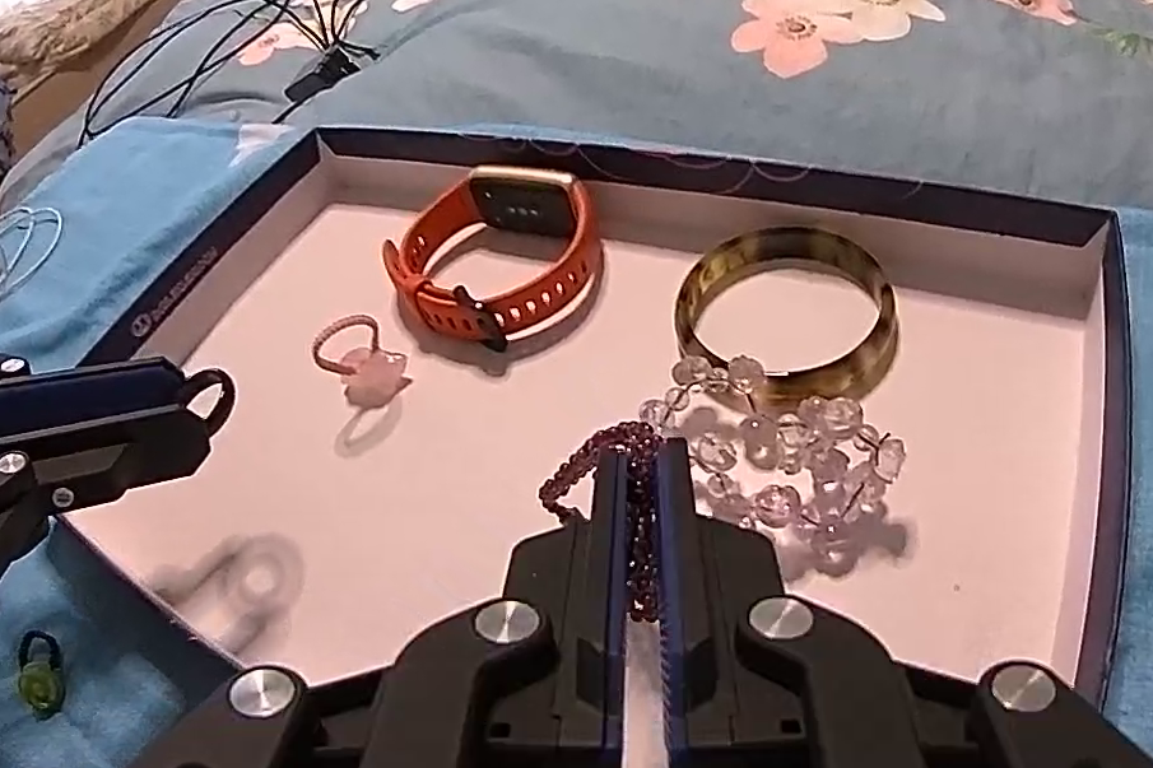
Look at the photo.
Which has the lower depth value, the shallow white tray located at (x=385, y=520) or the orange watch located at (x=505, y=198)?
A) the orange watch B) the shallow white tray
B
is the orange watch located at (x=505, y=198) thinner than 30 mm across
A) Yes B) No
B
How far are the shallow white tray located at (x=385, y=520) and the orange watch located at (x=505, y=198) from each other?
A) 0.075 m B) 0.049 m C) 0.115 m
C
